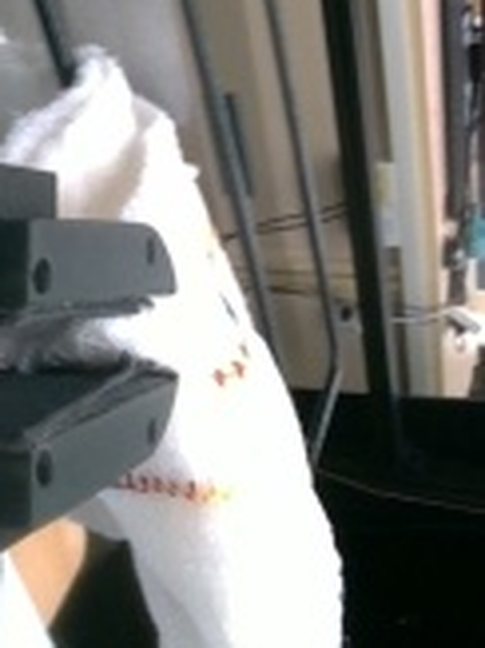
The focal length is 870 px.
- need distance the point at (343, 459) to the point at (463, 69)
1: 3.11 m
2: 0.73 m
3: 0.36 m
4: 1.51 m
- 2: 0.73 m
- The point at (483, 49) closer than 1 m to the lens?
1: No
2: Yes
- 1: No
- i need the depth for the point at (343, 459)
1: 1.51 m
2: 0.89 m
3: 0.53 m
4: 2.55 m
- 1: 1.51 m
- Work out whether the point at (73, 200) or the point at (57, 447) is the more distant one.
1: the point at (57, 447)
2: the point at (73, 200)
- 2: the point at (73, 200)
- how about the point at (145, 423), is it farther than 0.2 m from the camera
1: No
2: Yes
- 1: No
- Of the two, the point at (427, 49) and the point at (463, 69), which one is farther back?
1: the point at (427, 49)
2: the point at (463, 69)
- 2: the point at (463, 69)
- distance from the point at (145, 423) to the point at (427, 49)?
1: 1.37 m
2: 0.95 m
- 1: 1.37 m
